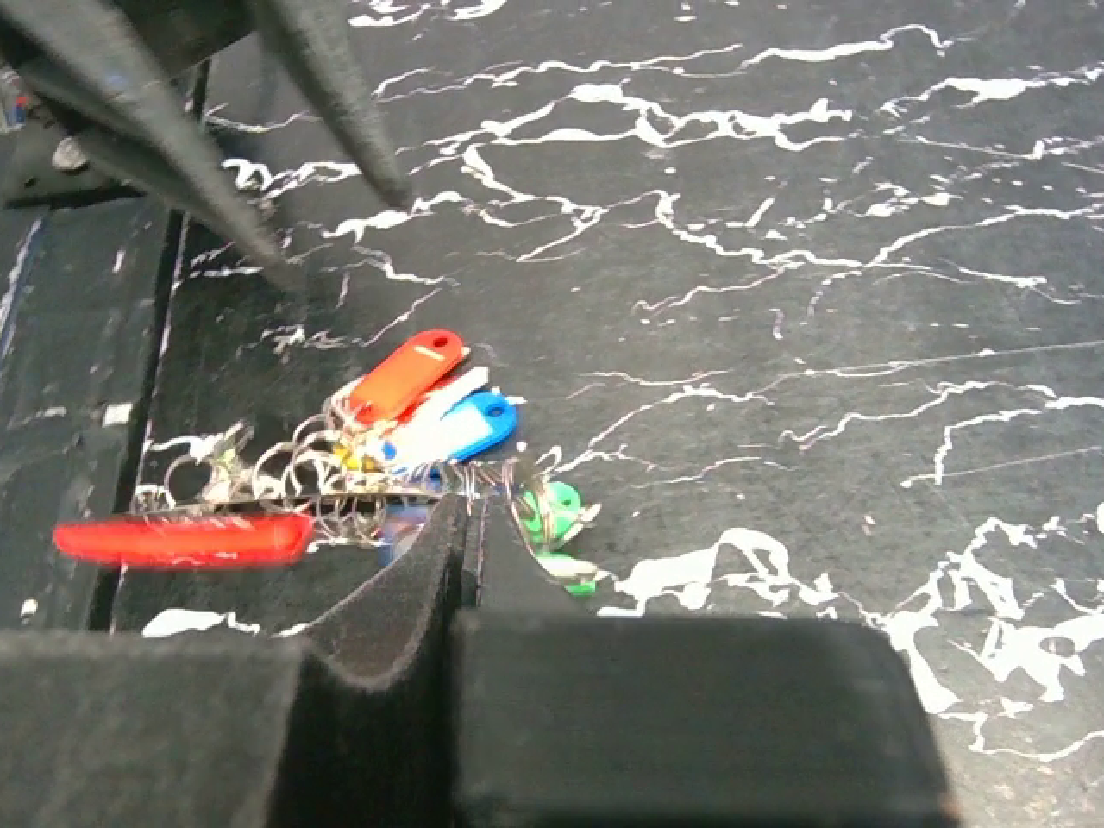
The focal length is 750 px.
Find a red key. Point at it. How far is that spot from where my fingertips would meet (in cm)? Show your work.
Where the fingertips would meet: at (470, 510), depth ≈ 14.9 cm
Red key: at (420, 363), depth ≈ 26.6 cm
Ahead = object depth - fingertip depth = 26.6 - 14.9 = 11.7 cm
Right of the fingertips ≈ -2.4 cm
Down from the fingertips ≈ -3.8 cm
Straight-line distance = sqrt(ahead^2 + right^2 + down^2) = sqrt(11.7^2 + (-2.4)^2 + (-3.8)^2) = 12.5 cm
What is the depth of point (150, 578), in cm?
24.8
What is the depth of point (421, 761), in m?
0.057
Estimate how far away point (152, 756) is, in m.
0.030
